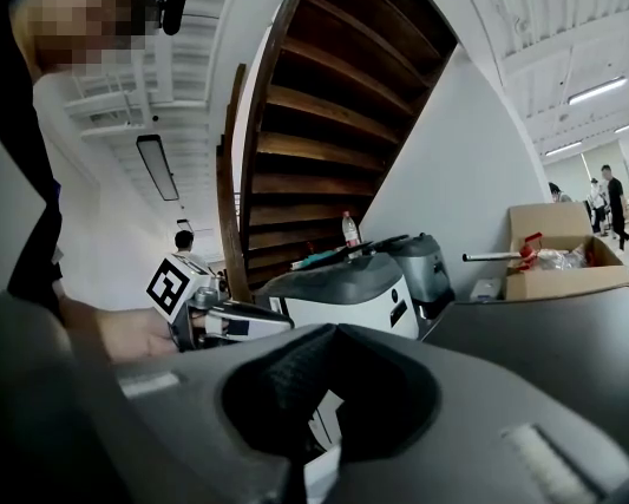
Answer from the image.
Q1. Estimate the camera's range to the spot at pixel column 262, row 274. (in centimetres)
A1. roughly 192.4 cm

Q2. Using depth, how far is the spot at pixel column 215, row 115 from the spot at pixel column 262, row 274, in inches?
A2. roughly 62.2 in

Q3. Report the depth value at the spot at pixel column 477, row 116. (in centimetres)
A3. roughly 79.3 cm

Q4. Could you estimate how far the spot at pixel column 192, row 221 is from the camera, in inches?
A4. roughly 141.6 in

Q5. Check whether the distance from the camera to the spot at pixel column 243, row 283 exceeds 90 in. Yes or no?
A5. no

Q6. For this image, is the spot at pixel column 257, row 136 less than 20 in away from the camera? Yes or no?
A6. no

